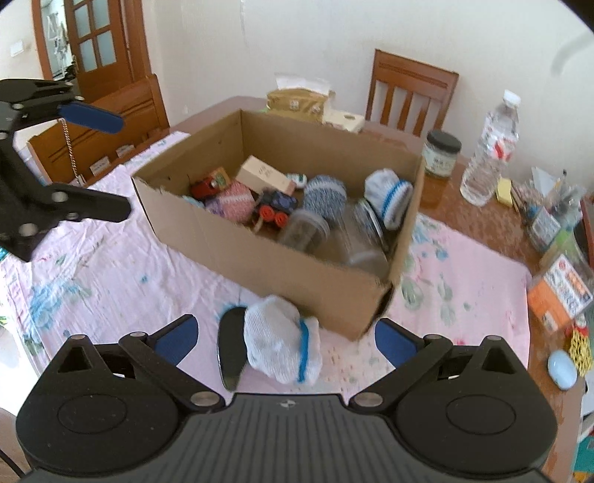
Q1. Depth reading at the open cardboard box at pixel x=260, y=260?
A1. Roughly 23.2cm.

Q2. Can you tell how far the toy car at pixel x=275, y=208 is from the camera?
A2. Roughly 33.4cm.

Q3. How far is the surface at x=265, y=114 from me, looking through this camera?
A3. Roughly 37.1cm.

Q4. Give me the range from the camera to the surface at x=254, y=37.
A4. Roughly 115.2cm.

Q5. How far are the surface at x=282, y=336 and the open cardboard box at pixel x=260, y=260 from each other?
A5. Roughly 6.6cm.

